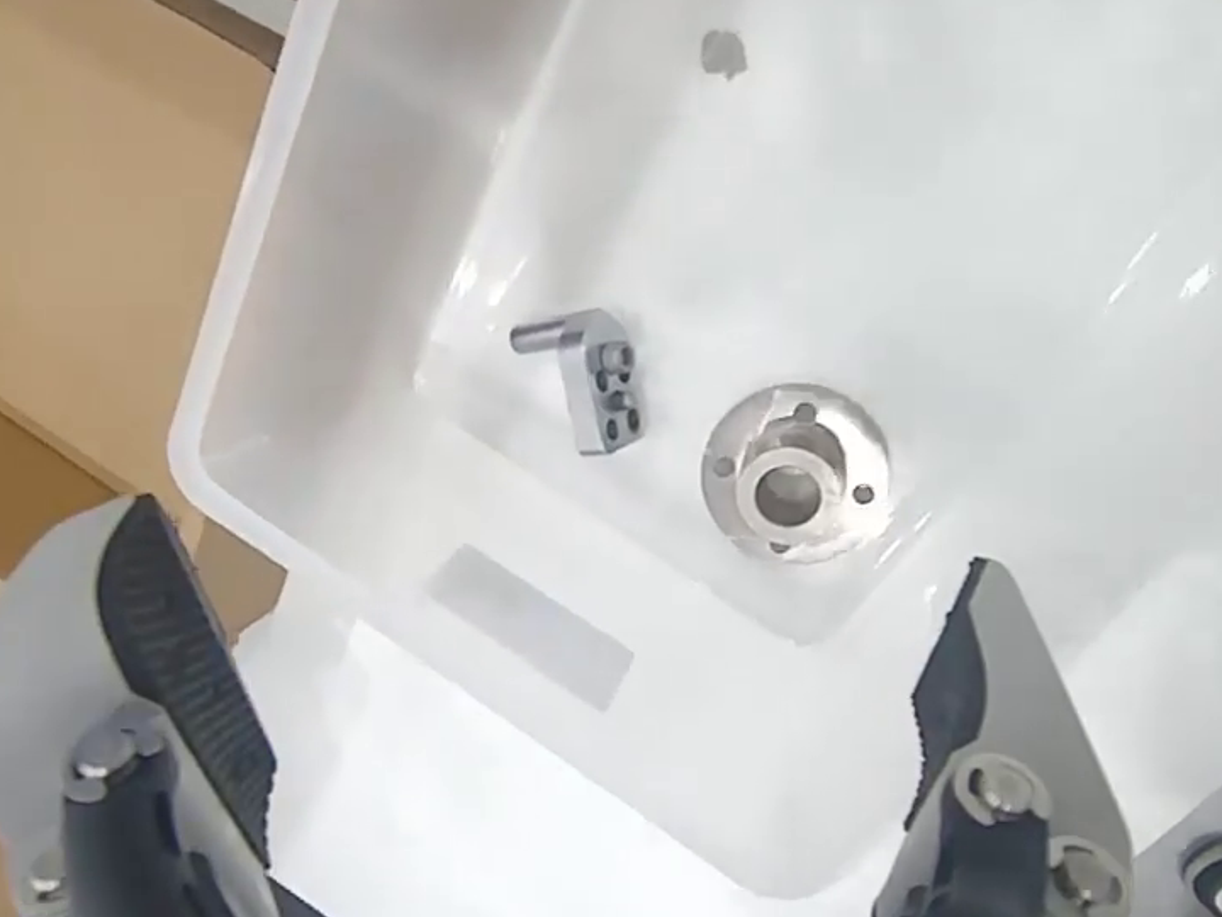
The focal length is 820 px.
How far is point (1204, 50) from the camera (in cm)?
17.8
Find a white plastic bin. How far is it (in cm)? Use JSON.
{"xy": [265, 304], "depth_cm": 21.2}
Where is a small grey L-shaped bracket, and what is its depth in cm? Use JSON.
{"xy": [603, 388], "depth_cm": 24.6}
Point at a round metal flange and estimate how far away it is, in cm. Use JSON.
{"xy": [796, 472], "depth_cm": 23.7}
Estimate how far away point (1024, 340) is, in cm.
21.5
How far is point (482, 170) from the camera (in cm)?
24.7
